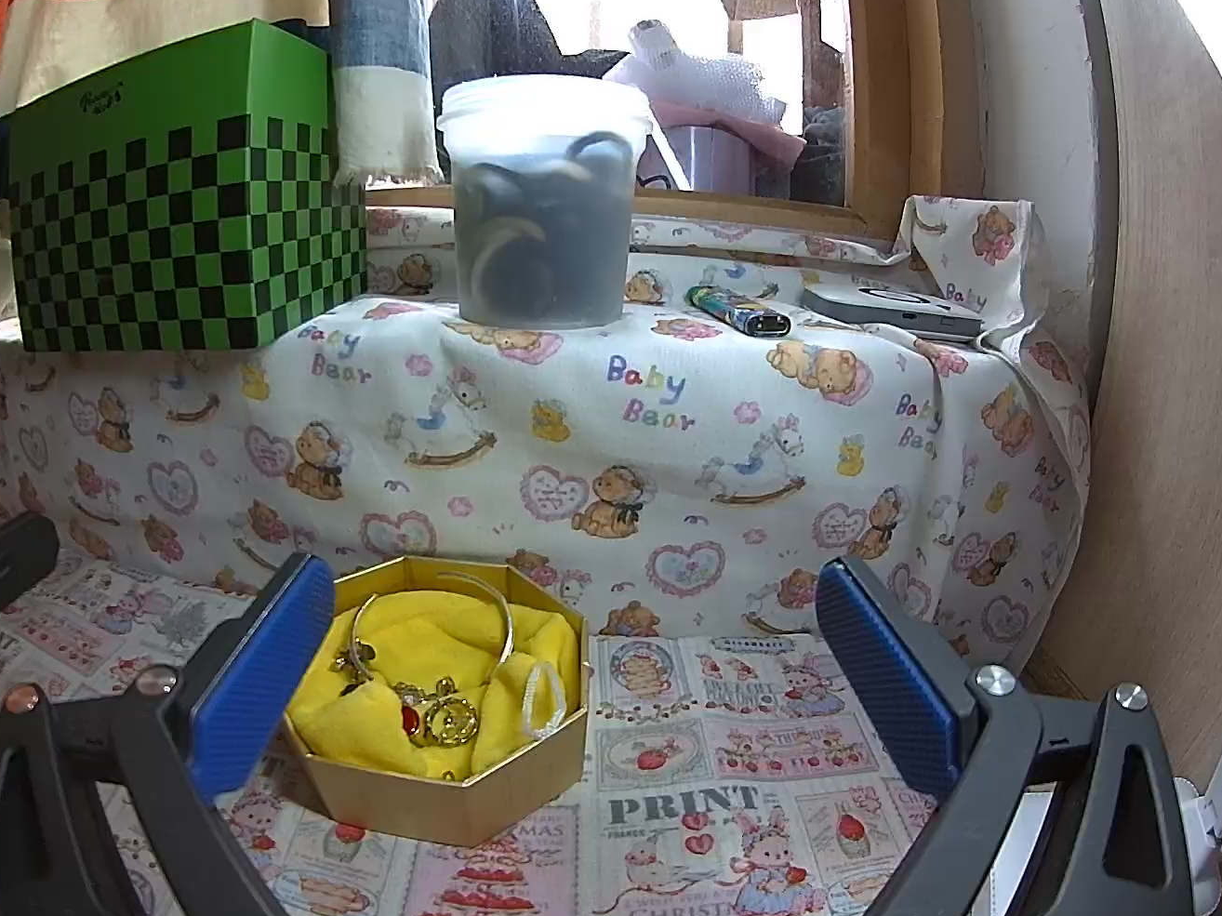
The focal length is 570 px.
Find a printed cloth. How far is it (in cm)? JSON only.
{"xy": [666, 469], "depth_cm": 23.0}
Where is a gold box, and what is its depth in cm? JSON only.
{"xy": [444, 813], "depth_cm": 13.4}
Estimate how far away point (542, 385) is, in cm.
21.9
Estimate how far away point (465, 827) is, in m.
0.136
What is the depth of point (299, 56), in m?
0.192
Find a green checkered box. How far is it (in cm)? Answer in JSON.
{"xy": [175, 204], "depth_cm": 17.6}
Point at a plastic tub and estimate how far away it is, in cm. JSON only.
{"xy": [542, 153], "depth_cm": 20.9}
